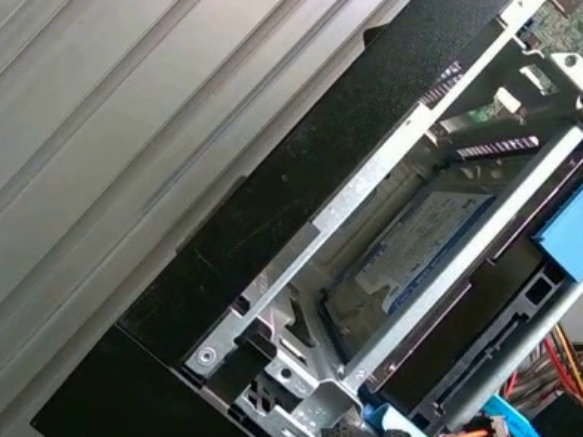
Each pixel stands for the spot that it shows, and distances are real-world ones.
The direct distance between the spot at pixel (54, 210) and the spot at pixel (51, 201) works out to 5 millimeters.
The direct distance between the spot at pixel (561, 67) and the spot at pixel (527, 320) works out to 77 millimeters.
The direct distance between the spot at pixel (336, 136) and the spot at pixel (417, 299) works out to 58 millimeters.
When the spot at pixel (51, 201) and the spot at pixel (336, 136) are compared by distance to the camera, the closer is the spot at pixel (336, 136).
